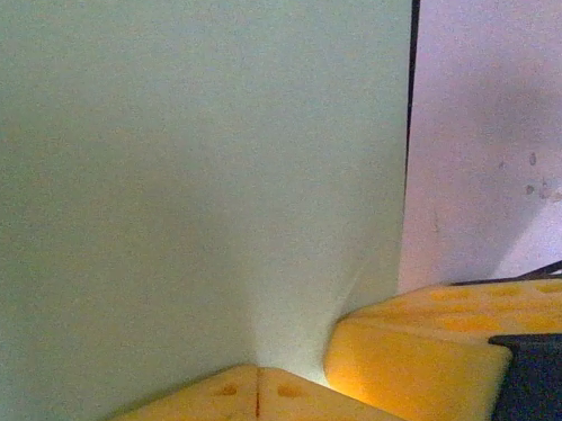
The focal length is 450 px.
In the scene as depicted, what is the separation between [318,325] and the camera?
101 mm

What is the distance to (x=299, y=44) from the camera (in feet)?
0.278

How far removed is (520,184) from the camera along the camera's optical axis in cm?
14.4

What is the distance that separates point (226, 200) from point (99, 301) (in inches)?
1.10

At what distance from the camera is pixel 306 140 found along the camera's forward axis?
0.090 meters

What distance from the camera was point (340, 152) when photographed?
9.6 centimetres

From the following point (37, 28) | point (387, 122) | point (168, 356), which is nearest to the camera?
point (37, 28)

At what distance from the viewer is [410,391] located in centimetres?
8.5

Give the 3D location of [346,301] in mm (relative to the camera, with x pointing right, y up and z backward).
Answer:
(15, -21, -106)

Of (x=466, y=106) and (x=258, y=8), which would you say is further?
(x=466, y=106)

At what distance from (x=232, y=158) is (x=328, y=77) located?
2.7 cm

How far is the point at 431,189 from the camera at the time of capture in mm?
117

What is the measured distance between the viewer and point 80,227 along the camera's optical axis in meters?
0.066

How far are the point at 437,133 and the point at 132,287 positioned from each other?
0.082m

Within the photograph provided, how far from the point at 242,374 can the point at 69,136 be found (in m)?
0.052

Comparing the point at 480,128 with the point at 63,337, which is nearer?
the point at 63,337

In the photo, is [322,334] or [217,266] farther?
[322,334]

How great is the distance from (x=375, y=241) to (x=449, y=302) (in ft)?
0.073

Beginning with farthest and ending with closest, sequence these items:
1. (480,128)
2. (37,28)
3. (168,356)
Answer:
(480,128), (168,356), (37,28)

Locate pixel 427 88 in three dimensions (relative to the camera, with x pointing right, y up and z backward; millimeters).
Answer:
(35, 29, -109)

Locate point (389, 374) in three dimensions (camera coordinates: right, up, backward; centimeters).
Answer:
(2.2, -3.3, -9.0)

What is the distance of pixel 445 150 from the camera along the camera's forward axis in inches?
4.63

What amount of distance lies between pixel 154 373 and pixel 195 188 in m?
0.034
